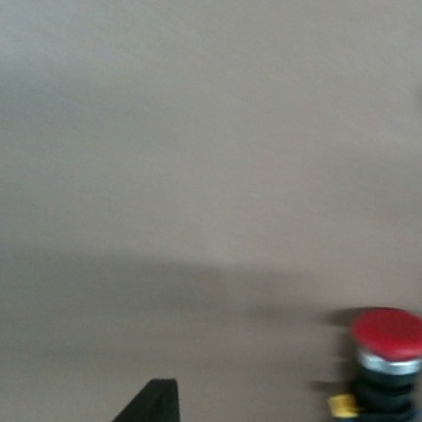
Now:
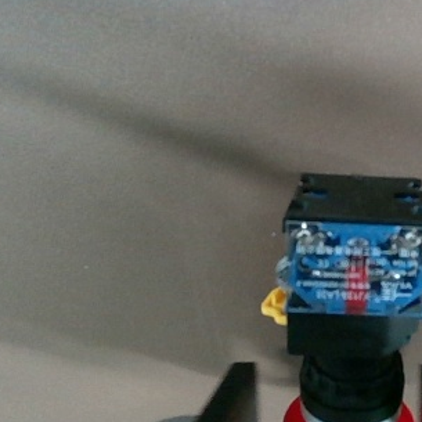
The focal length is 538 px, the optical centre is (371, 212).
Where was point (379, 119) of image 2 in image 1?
out of view
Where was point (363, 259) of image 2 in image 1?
out of view
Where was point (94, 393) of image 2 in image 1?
out of view
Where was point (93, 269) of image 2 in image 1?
out of view
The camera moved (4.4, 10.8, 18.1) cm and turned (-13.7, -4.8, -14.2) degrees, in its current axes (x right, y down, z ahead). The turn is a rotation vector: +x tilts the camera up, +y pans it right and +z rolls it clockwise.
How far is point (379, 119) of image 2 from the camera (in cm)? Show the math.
In image 1: out of view, so can't triangulate
Depth ≈ 13.3 cm
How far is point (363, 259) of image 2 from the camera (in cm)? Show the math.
In image 1: out of view, so can't triangulate
Depth ≈ 11.9 cm
